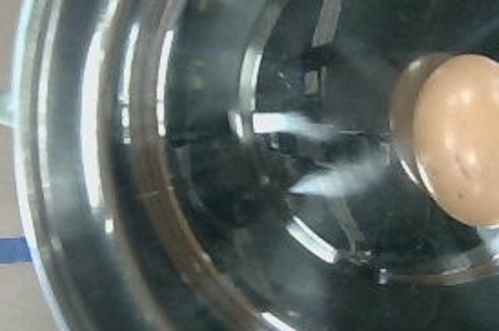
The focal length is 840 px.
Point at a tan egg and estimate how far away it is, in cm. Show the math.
Position in the image: (479, 150)
Opposite edges: (478, 55), (478, 226)
Size in the image = 226 - 55 = 171 px
Real size ~ 5.4 cm
Depth = focal length * real size / size in the image = 840 * 5.4 / 171 = 26.5 cm
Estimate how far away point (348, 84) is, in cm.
30.1
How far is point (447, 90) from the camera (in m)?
0.265
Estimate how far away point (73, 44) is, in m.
0.209
